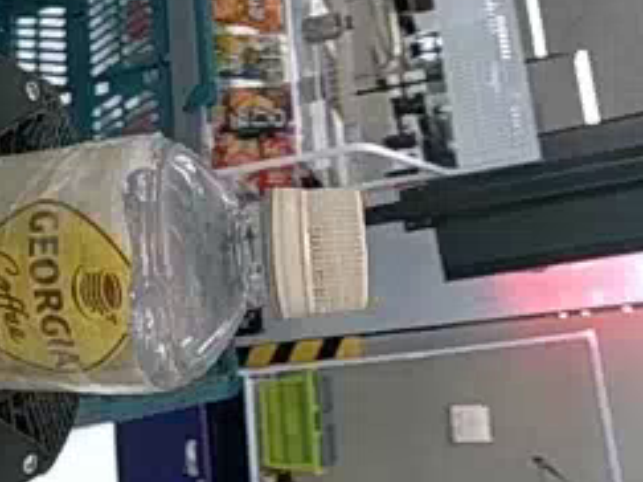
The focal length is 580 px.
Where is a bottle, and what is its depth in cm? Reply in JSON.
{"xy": [56, 268], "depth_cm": 11.6}
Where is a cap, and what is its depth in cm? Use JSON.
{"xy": [316, 215], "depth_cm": 14.0}
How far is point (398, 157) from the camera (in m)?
1.34
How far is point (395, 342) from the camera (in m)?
2.21
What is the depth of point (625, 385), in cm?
192.5
